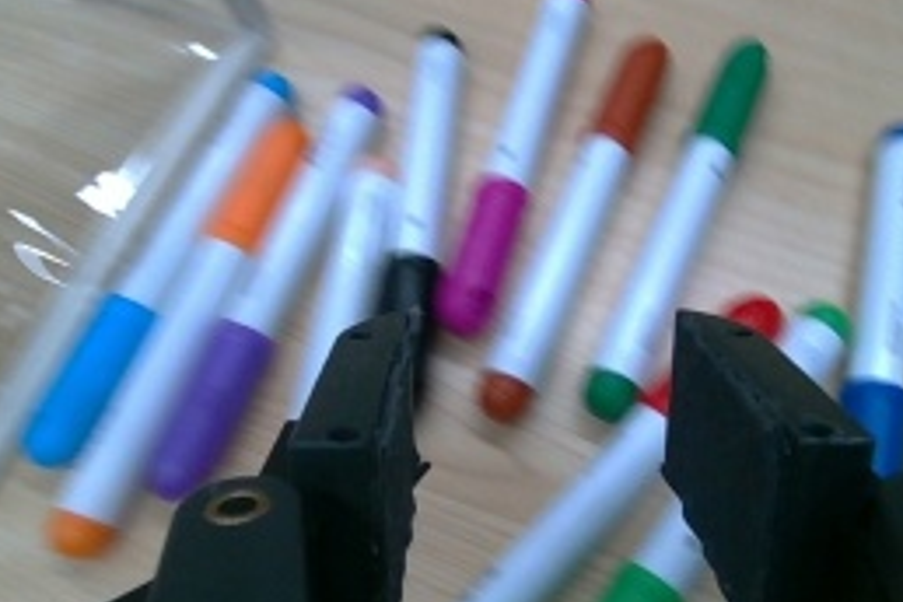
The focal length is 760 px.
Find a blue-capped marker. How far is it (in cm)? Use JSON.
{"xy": [75, 397], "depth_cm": 19.5}
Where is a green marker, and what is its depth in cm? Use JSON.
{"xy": [684, 222], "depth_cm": 21.6}
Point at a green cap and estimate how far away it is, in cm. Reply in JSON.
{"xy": [729, 106], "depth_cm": 23.1}
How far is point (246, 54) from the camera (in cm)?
25.8
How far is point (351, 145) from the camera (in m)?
0.228
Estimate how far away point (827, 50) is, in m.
0.258
